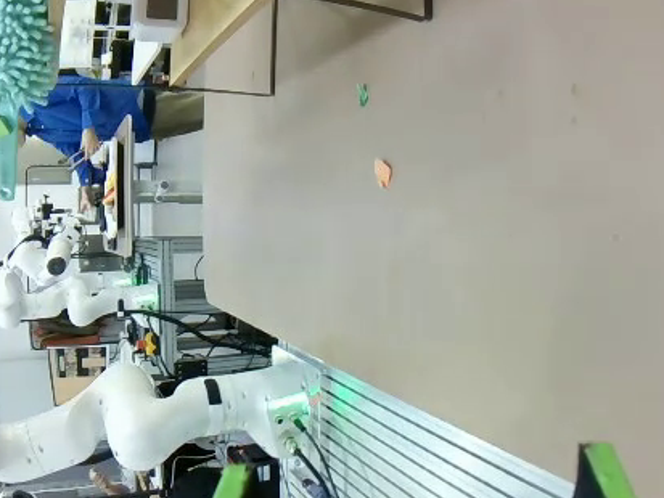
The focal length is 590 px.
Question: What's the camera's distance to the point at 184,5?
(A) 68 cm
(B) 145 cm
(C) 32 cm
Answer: A

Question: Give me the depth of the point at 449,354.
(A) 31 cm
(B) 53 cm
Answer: B

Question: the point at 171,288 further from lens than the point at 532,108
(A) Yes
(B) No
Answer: A

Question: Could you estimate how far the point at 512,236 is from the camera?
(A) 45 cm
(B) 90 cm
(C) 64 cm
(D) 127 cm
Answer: A

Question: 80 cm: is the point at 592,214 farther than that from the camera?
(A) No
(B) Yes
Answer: A

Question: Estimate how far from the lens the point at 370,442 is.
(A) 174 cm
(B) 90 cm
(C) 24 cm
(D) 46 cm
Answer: B

